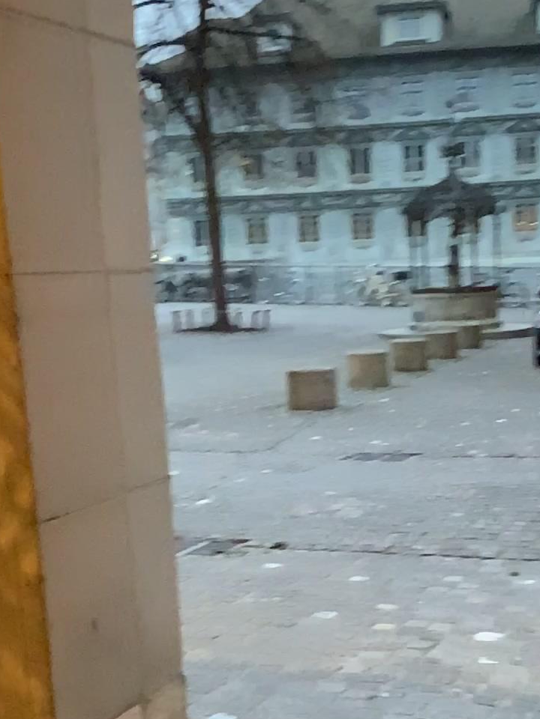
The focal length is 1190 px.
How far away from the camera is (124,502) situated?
2467mm

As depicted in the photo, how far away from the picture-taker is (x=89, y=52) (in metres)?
2.36

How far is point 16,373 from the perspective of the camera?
2210mm

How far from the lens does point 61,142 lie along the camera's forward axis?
2315mm

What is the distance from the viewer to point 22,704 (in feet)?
7.40

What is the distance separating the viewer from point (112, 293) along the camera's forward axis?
240cm

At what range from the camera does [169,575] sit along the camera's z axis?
266 cm
